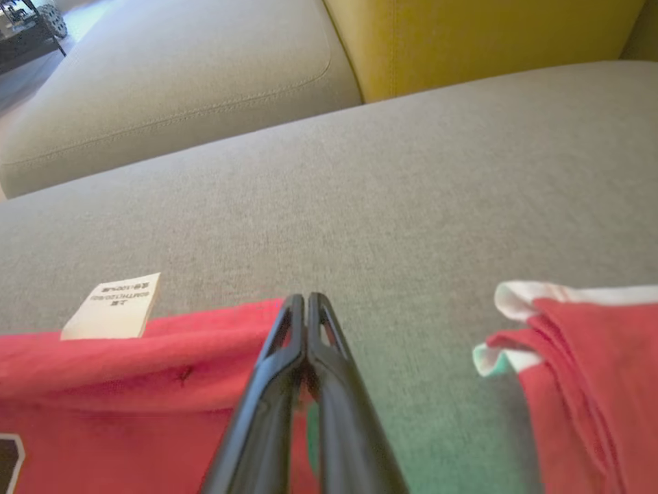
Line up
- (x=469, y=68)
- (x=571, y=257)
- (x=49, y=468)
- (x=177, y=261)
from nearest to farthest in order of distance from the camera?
(x=49, y=468)
(x=571, y=257)
(x=177, y=261)
(x=469, y=68)

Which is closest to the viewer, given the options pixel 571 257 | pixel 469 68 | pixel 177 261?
pixel 571 257

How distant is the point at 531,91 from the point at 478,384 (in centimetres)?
25.0

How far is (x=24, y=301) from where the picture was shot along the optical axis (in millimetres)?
199

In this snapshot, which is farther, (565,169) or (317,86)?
(317,86)

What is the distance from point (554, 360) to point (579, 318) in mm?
16

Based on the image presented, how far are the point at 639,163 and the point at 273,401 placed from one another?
0.255 meters

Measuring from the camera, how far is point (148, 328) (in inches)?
6.68

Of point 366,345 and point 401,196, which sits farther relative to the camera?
point 401,196

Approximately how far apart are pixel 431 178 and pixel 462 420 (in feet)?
0.466

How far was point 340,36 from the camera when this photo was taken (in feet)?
1.739

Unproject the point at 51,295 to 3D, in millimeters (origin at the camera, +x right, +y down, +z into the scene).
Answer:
(-178, 30, 198)

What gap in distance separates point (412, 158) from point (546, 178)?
0.078 meters

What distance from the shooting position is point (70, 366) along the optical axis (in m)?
0.134

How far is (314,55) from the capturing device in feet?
1.553

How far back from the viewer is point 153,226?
0.746 feet

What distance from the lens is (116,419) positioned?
0.134 metres

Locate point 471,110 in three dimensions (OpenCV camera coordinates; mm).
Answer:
(107, -102, 271)

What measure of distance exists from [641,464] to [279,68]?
0.496 m

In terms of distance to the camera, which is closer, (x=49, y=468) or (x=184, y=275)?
(x=49, y=468)

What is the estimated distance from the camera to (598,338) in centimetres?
9.6

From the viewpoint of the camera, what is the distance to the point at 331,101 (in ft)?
1.529

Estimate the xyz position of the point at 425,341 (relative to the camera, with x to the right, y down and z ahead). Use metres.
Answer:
(0.042, 0.042, 0.150)
